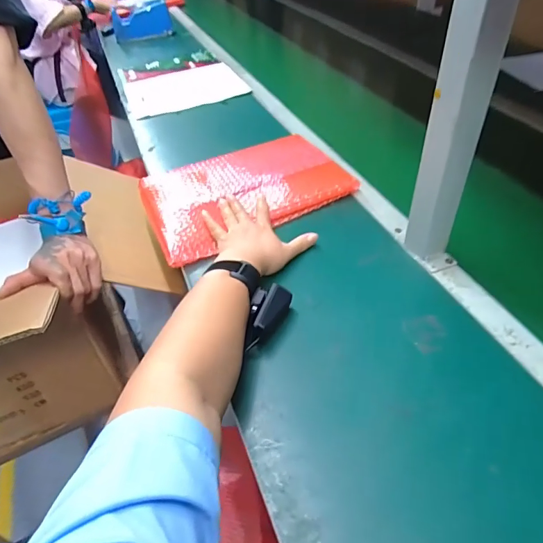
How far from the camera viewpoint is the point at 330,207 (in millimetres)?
673

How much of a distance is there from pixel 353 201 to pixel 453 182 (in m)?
0.20

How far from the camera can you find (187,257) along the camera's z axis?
1.942 feet

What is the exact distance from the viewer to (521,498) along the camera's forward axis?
357 mm

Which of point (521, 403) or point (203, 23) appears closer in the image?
point (521, 403)

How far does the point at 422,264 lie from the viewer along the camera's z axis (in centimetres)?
56.3

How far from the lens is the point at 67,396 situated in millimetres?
694

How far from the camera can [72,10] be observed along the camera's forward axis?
1.55 metres

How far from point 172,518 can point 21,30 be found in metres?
0.66

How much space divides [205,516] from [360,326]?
297 mm

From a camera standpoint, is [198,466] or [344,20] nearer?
[198,466]

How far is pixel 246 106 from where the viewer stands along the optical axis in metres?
1.02

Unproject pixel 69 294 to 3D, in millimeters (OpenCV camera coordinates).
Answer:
(-238, 27, 492)

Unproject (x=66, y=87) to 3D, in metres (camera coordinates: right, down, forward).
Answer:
(-0.859, -0.771, 1.744)

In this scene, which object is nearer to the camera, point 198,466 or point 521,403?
point 198,466

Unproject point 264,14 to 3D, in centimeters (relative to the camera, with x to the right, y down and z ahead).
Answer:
(-3.4, -132.3, 214.9)

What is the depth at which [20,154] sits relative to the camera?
1.788ft

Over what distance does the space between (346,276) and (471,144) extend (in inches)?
8.48

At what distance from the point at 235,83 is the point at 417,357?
2.892 feet

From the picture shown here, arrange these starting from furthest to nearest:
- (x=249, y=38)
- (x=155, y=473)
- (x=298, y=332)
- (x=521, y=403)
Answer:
(x=249, y=38)
(x=298, y=332)
(x=521, y=403)
(x=155, y=473)

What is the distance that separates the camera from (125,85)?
1138 mm

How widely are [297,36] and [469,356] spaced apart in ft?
7.25

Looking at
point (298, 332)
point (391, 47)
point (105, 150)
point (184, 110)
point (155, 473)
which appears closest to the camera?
point (155, 473)
